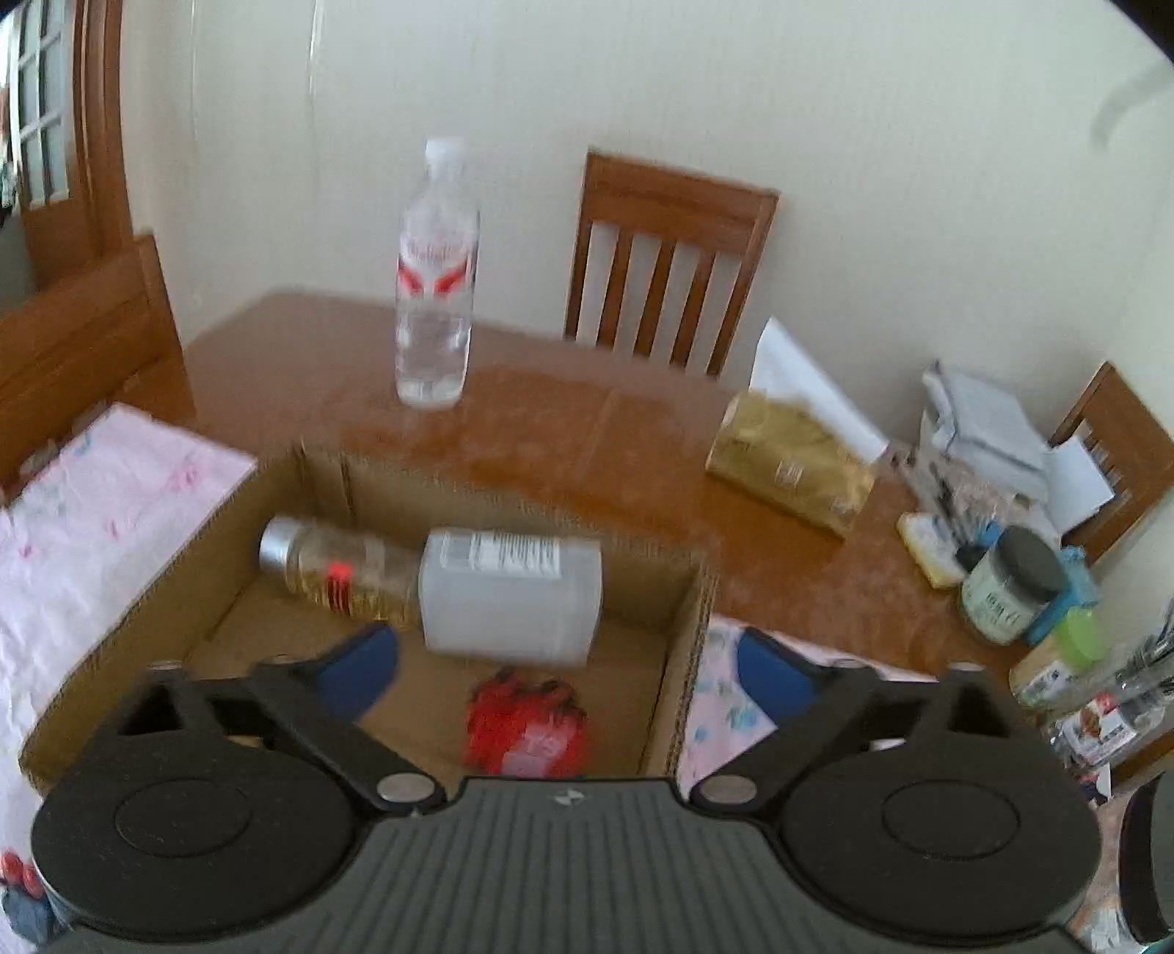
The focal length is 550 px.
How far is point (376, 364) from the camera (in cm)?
49.5
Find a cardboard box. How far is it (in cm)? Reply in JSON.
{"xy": [213, 614], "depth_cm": 25.5}
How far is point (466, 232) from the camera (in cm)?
36.3
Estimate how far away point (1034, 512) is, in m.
0.78
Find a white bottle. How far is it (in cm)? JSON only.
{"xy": [507, 597], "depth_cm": 24.5}
